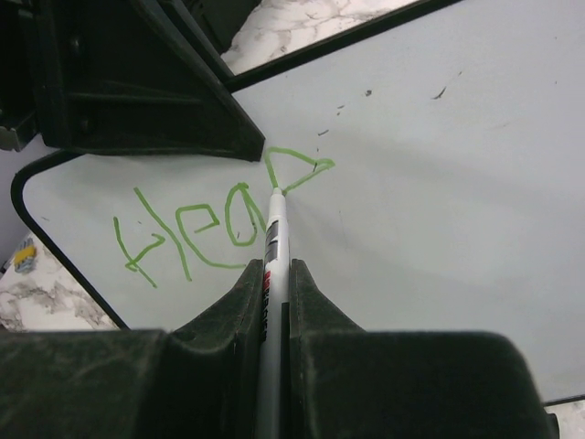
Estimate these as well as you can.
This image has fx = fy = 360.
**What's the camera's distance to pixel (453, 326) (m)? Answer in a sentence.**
Pixel (453, 326) has a depth from the camera of 0.235 m.

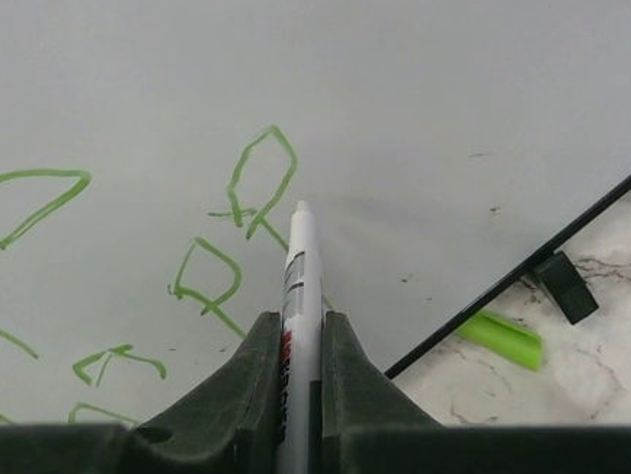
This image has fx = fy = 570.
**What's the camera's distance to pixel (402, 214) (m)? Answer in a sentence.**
Pixel (402, 214) has a depth from the camera of 0.201 m.

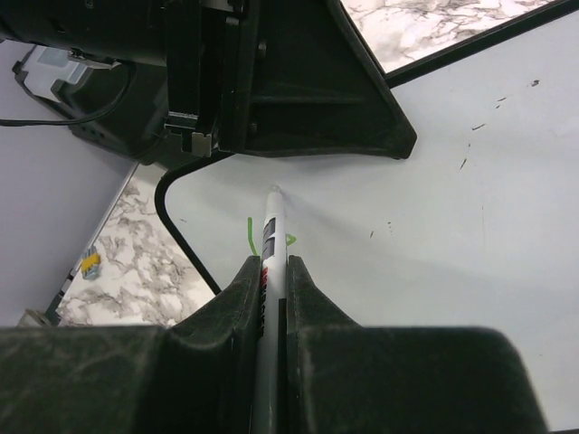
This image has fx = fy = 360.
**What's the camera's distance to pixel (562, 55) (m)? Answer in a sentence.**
Pixel (562, 55) has a depth from the camera of 0.138 m.

